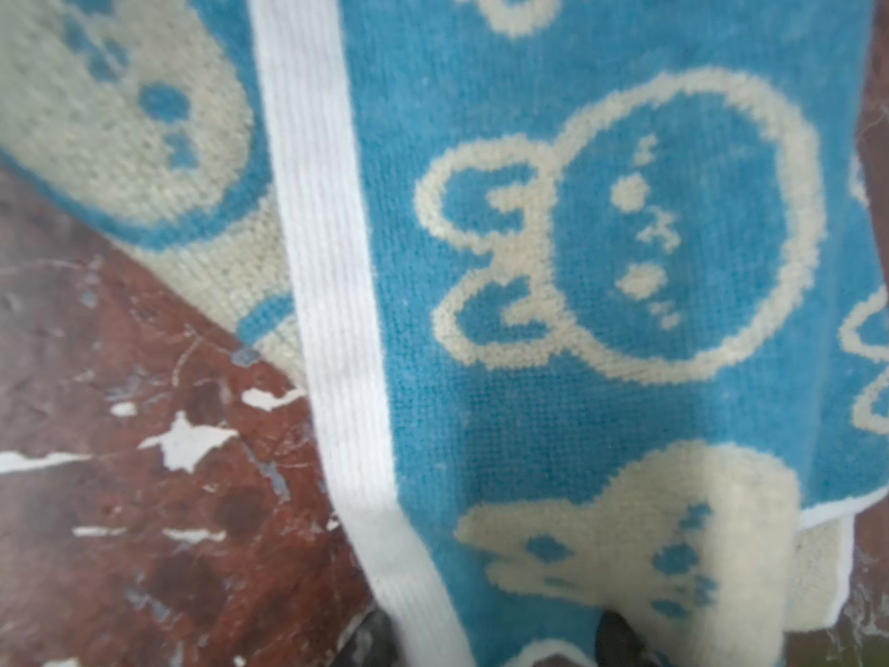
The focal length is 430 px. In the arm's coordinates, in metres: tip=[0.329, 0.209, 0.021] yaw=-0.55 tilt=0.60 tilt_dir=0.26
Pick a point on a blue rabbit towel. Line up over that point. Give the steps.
Blue rabbit towel: at (590, 296)
Going straight down, the gripper lands at: (460, 602)
Gap right in the picture ≈ 0.009 m
Gap up in the picture ≈ 0.065 m
Picture right, in the arm's axes = (cos(yaw), sin(yaw)) = (cos(-0.55), sin(-0.55)) = (0.853, -0.523)
Picture up, in the arm's axes = (-sin(yaw), cos(yaw)) = (0.523, 0.853)
Move = gap right × picture right + gap up × picture up = 0.009 × (0.853, -0.523) + 0.065 × (0.523, 0.853) = (0.042, 0.051) m
Target = tip + move = (0.329, 0.209) + (0.042, 0.051) = (0.371, 0.260) m
Length of the move = √(0.042² + 0.051²) = 0.066 m
Lined up to begin with (within 0.02 m)? 0.066 ≥ 0.02, so no
